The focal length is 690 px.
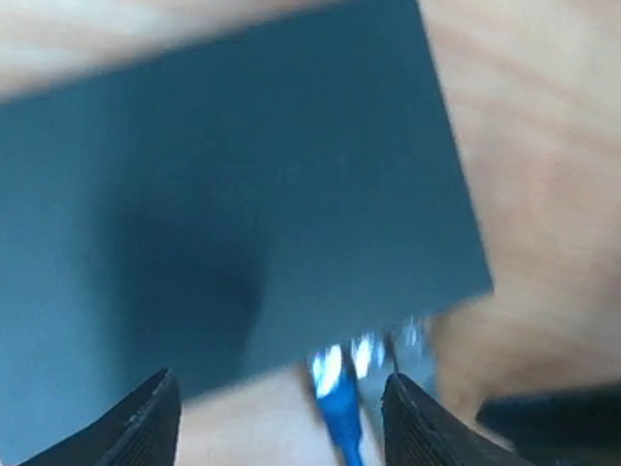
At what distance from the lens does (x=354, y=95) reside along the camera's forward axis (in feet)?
0.663

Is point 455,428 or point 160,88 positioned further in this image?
point 160,88

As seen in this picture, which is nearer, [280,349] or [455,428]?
[455,428]

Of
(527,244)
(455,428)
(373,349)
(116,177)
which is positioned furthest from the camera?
(527,244)

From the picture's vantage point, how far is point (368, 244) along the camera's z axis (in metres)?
0.205

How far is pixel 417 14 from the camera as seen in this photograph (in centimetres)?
20.5

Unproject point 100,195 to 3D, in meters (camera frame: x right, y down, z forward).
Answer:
(-0.058, -0.010, 0.188)

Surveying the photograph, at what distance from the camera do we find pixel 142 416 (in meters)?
0.114

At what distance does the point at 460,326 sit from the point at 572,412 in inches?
1.82

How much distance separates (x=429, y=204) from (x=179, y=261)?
7.7 centimetres

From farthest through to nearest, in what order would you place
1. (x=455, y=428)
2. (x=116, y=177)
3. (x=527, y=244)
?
1. (x=527, y=244)
2. (x=116, y=177)
3. (x=455, y=428)

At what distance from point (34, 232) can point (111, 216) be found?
0.069 ft

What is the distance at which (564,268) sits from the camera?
0.248 metres

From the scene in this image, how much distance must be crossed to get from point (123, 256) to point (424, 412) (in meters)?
0.104

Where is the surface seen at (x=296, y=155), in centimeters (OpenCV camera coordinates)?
(-0.4, -2.2, 19.9)

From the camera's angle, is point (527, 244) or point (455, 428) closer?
point (455, 428)

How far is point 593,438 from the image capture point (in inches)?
8.49

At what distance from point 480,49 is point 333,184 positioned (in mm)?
77

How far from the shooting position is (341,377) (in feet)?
0.705

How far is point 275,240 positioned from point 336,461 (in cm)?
8.6

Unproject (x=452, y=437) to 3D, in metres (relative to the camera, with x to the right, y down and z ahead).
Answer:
(0.022, 0.032, 0.107)

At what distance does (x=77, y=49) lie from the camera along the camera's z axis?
0.209 metres

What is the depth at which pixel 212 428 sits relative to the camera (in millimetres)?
223
